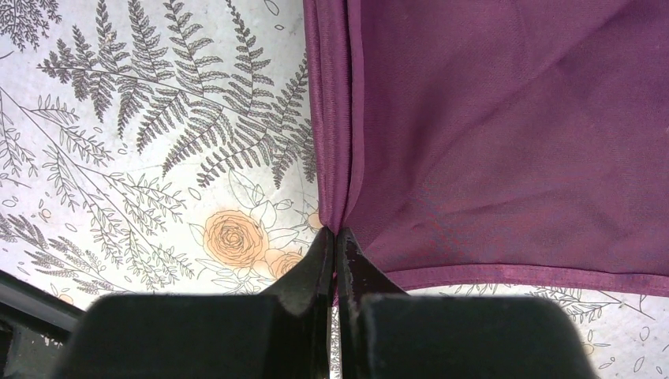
Input: Find the depth of the spot at pixel (131, 192). Use inches.
Output: about 7.9 inches
Input: Is the spot at pixel (631, 336) less than 4.9 inches out from the lens? Yes or no?
Output: no
Input: Does the spot at pixel (616, 29) lie farther from the camera than the spot at pixel (89, 223)? Yes or no?
Output: no
